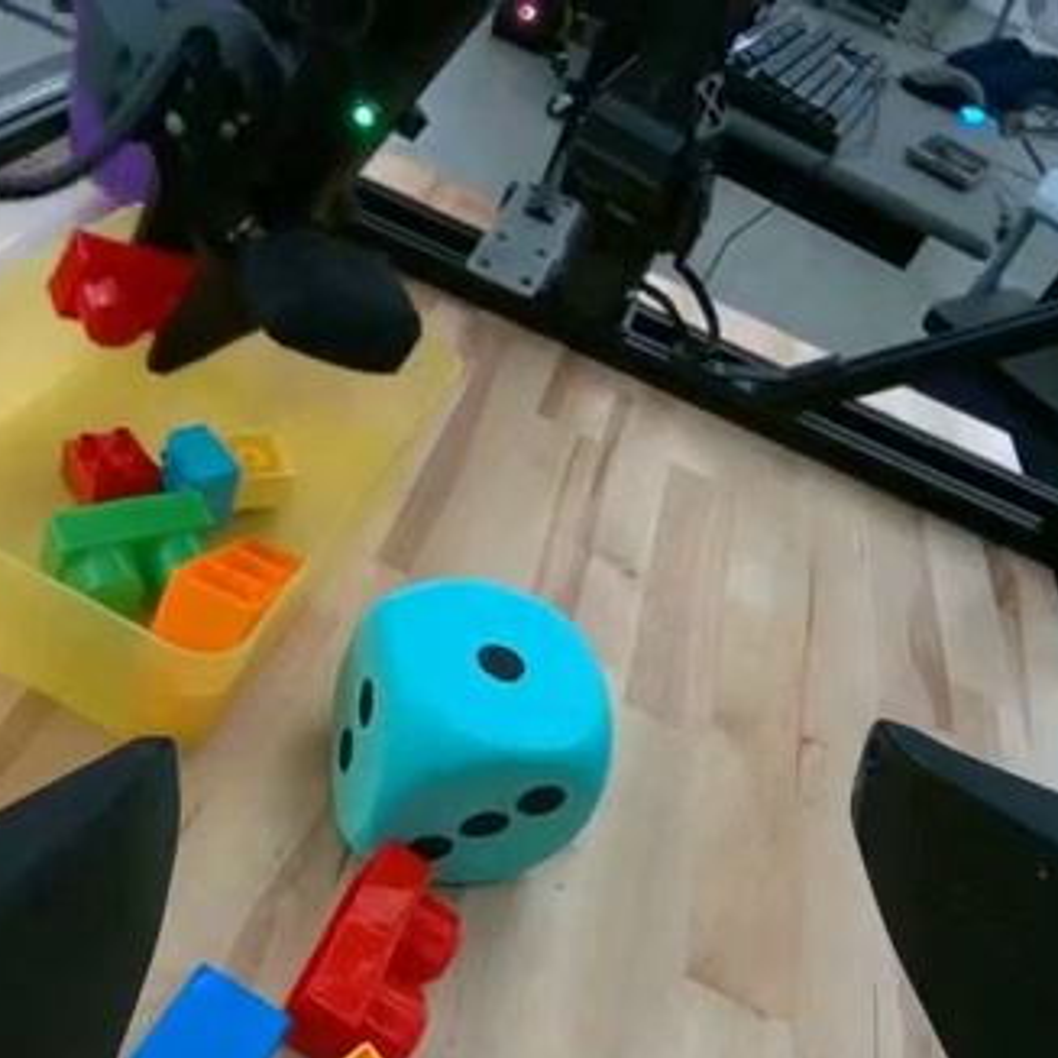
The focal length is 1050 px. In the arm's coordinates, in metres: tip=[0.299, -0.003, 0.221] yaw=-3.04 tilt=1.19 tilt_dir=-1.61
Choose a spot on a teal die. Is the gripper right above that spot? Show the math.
Teal die: pixel (467, 732)
Where the gripper would land: below the image
Offset right in the image ≈ 0.055 m
Offset up in the image ≈ 0.141 m
Image right, in the arm's axes = (cos(yaw), sin(yaw)) = (cos(-3.04), sin(-3.04)) = (-0.995, -0.101)
Image up, in the arm's axes = (-sin(yaw), cos(yaw)) = (0.101, -0.995)
Move = offset right × image right + offset up × image up = 0.055 × (-0.995, -0.101) + 0.141 × (0.101, -0.995) = (-0.040, -0.146) m
New position = tip + move = (0.299, -0.003) + (-0.040, -0.146) = (0.259, -0.149) m
Length of the move = √((-0.040)² + (-0.146)²) = 0.151 m
Lined up (within 0.02 m)? 0.151 ≥ 0.02, so no
